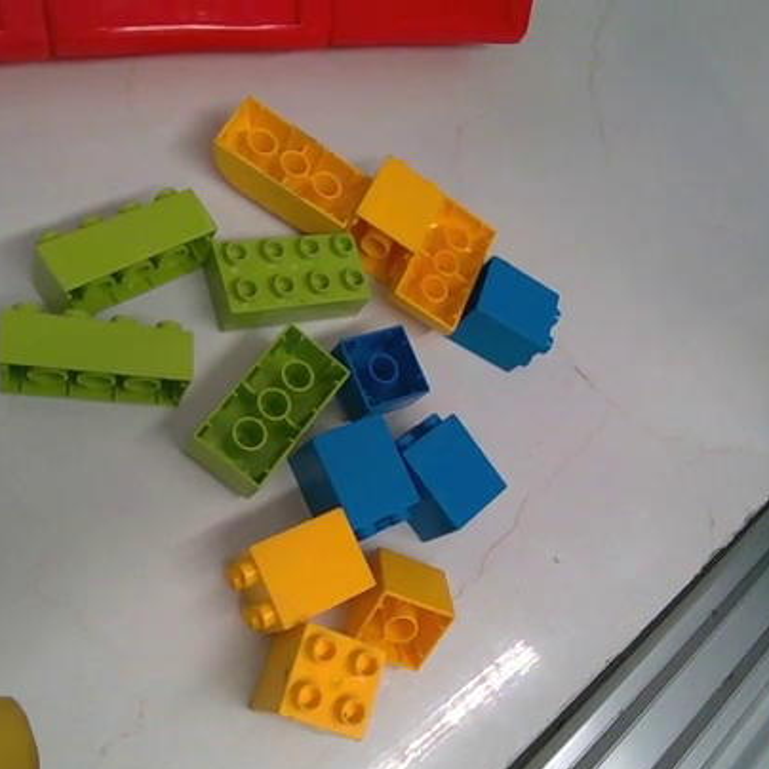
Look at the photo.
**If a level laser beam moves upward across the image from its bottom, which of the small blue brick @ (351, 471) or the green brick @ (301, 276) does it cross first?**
the small blue brick

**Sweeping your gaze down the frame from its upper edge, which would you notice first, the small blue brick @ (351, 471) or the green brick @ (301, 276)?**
the green brick

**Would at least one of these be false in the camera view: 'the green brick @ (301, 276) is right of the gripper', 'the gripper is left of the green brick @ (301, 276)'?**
yes

